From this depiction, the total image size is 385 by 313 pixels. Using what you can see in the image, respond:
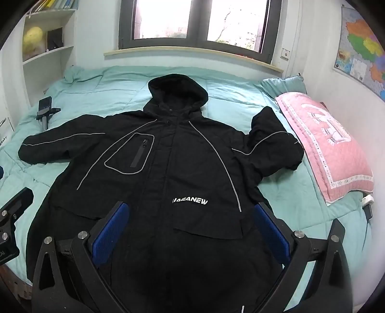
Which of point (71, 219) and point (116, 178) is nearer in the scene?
point (71, 219)

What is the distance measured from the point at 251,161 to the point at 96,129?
503 mm

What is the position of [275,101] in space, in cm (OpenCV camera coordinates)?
(54.0, -37.6, 78.5)

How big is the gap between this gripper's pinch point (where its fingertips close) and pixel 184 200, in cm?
17.4

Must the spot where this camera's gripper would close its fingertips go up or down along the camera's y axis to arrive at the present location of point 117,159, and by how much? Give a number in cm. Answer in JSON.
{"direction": "up", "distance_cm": 3.9}

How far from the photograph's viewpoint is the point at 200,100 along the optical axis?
1.971ft

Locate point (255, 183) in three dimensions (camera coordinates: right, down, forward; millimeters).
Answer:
(160, 57, 343)

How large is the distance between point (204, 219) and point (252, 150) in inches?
10.08

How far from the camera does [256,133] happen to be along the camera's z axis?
41.3 cm

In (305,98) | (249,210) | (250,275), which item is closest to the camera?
(250,275)

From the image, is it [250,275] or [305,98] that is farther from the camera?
[305,98]

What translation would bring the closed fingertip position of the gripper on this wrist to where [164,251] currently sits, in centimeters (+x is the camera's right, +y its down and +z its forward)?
(-4.8, 12.0, 8.6)

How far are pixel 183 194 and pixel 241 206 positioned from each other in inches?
5.28

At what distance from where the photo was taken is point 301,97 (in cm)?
64.4

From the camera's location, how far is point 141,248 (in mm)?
213

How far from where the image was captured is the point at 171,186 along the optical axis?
326mm

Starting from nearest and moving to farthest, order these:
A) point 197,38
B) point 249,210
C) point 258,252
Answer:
point 258,252, point 249,210, point 197,38

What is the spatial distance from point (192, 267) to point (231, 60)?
3.714 ft

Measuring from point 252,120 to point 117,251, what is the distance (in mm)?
516

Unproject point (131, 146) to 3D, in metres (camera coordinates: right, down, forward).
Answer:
(-0.178, -0.040, 0.409)

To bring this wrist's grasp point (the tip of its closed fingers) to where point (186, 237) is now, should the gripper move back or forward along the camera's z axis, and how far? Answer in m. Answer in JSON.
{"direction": "forward", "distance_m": 0.109}

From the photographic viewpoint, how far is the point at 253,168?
355mm

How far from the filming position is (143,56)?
32.79 inches

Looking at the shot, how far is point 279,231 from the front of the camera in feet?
0.228

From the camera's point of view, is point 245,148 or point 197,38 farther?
point 197,38

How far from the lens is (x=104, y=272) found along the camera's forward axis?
0.537ft

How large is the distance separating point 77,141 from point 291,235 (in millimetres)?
525
